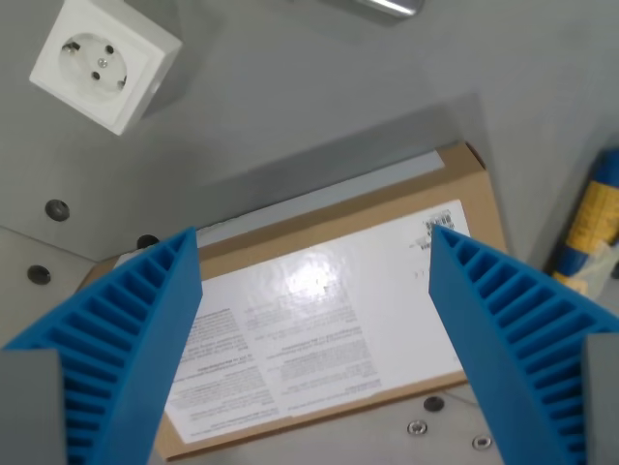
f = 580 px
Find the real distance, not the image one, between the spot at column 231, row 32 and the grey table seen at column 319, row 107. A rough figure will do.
Approximately 8 cm.

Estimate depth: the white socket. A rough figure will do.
36 cm or so.

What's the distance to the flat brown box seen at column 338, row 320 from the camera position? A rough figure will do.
It's 41 cm away.

